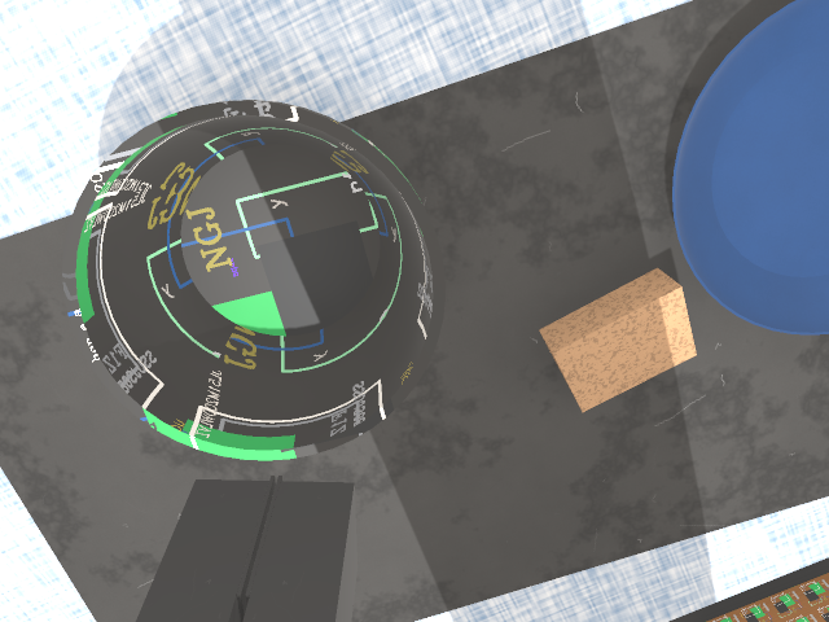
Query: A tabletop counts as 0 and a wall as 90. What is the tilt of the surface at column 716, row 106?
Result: 31°
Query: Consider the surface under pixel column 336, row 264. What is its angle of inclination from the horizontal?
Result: 0°
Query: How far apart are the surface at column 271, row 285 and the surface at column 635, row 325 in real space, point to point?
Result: 16.7 cm
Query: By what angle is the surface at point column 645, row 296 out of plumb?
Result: 1°
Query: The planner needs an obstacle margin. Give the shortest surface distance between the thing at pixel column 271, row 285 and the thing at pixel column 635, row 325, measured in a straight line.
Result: 6.7 cm
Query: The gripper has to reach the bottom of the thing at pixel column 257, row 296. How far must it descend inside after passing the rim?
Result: 7.3 cm
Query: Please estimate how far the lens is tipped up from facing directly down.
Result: 20°
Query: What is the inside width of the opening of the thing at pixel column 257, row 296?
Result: 12.5 cm
